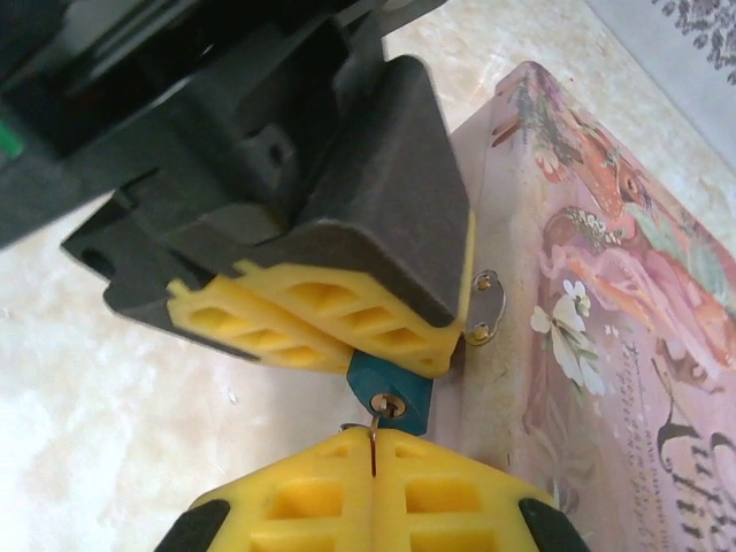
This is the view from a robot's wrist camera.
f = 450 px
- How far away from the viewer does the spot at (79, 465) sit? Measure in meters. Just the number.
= 0.181
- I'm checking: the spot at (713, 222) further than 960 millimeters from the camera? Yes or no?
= no
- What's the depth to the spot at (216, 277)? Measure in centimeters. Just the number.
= 7.4
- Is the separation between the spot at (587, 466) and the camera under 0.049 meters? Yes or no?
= no
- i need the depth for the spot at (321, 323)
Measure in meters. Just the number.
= 0.083
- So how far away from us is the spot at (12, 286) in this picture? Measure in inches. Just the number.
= 8.2
